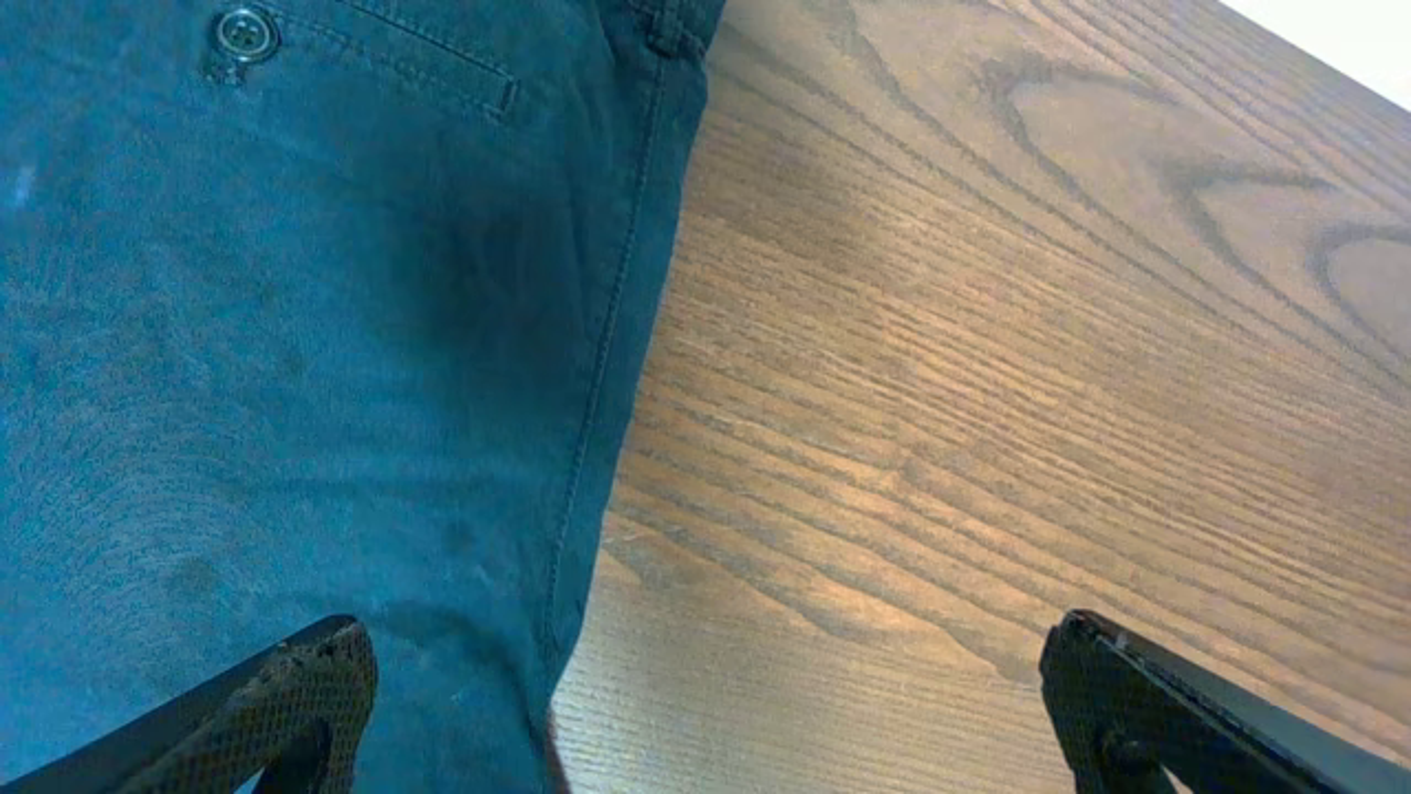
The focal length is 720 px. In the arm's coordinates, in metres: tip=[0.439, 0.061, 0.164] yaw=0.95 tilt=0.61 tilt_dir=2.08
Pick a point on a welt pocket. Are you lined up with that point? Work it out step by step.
Welt pocket: at (360, 34)
Spot straight below the gripper: (576, 532)
Offset right in the picture ≈ -0.069 m
Offset up in the picture ≈ 0.143 m
Picture right, in the arm's axes = (cos(yaw), sin(yaw)) = (cos(0.95), sin(0.95)) = (0.582, 0.813)
Picture up, in the arm's axes = (-sin(yaw), cos(yaw)) = (-0.813, 0.582)
Move = offset right × picture right + offset up × picture up = -0.069 × (0.582, 0.813) + 0.143 × (-0.813, 0.582) = (-0.156, 0.027) m
New position = tip + move = (0.439, 0.061) + (-0.156, 0.027) = (0.283, 0.088) m
Length of the move = √((-0.156)² + 0.027²) = 0.158 m
Lined up (within 0.02 m)? 0.158 ≥ 0.02, so no
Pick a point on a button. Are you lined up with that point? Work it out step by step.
Button: at (248, 34)
Spot straight below the gripper: (576, 532)
Offset right in the picture ≈ -0.096 m
Offset up in the picture ≈ 0.136 m
Picture right, in the arm's axes = (cos(yaw), sin(yaw)) = (cos(0.95), sin(0.95)) = (0.582, 0.813)
Picture up, in the arm's axes = (-sin(yaw), cos(yaw)) = (-0.813, 0.582)
Move = offset right × picture right + offset up × picture up = -0.096 × (0.582, 0.813) + 0.136 × (-0.813, 0.582) = (-0.166, 0.001) m
New position = tip + move = (0.439, 0.061) + (-0.166, 0.001) = (0.273, 0.062) m
Length of the move = √((-0.166)² + 0.001²) = 0.166 m
Lined up (within 0.02 m)? 0.166 ≥ 0.02, so no
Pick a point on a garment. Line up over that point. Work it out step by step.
Garment: at (340, 219)
Spot straight below the gripper: (576, 532)
Offset right in the picture ≈ -0.071 m
Offset up in the picture ≈ 0.089 m
Picture right, in the arm's axes = (cos(yaw), sin(yaw)) = (cos(0.95), sin(0.95)) = (0.582, 0.813)
Picture up, in the arm's axes = (-sin(yaw), cos(yaw)) = (-0.813, 0.582)
Move = offset right × picture right + offset up × picture up = -0.071 × (0.582, 0.813) + 0.089 × (-0.813, 0.582) = (-0.114, -0.006) m
New position = tip + move = (0.439, 0.061) + (-0.114, -0.006) = (0.325, 0.055) m
Length of the move = √((-0.114)² + (-0.006)²) = 0.114 m
Lined up before moving (within 0.02 m)? 0.114 ≥ 0.02, so no
